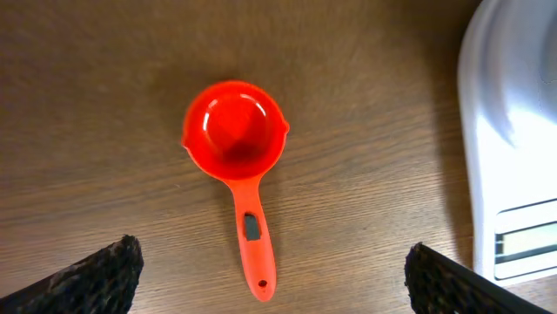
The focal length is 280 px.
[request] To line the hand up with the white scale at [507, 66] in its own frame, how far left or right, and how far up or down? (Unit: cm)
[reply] Right: 13.7 centimetres, up: 4.7 centimetres
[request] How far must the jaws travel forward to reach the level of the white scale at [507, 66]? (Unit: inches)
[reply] Approximately 4.0 inches
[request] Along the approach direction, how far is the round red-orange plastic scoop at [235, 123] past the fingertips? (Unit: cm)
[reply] Approximately 10.7 centimetres
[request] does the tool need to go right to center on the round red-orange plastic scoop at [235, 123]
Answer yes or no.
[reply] No
